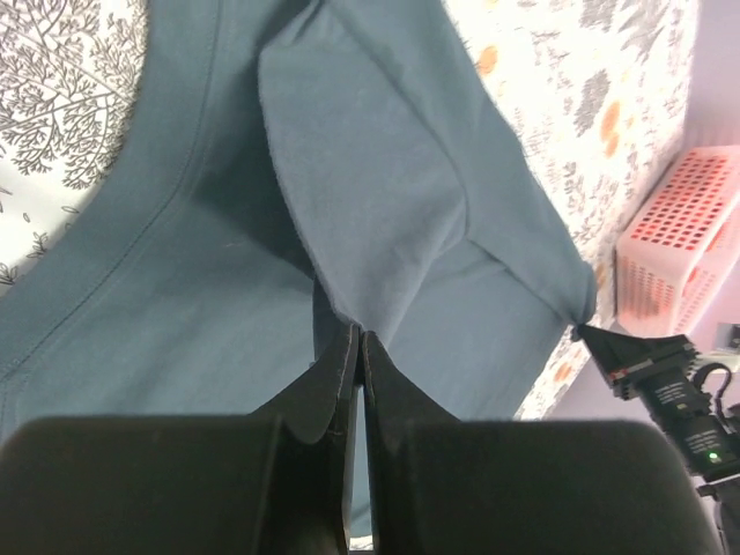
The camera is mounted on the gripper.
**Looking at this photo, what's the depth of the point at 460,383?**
48 cm

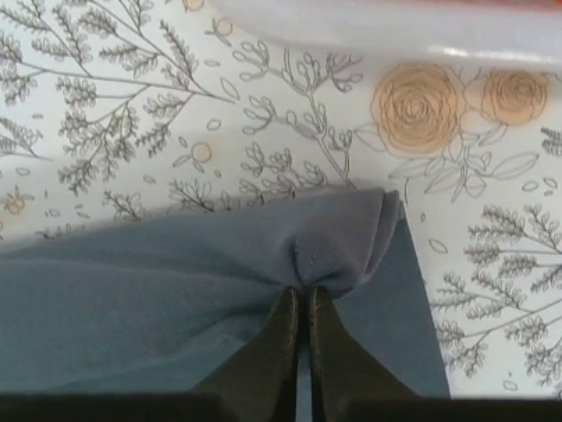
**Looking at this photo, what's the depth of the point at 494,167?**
23 cm

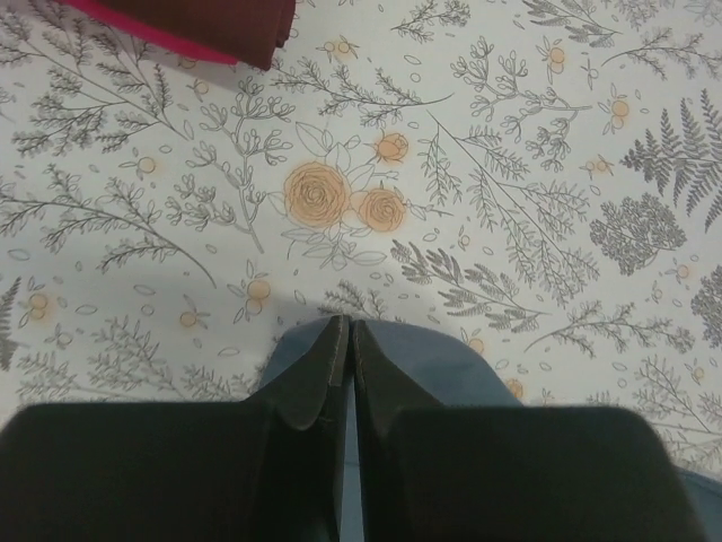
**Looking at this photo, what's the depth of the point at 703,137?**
31 cm

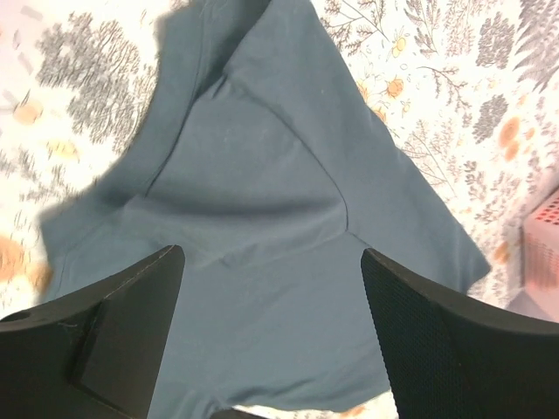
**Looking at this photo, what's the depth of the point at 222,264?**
33 cm

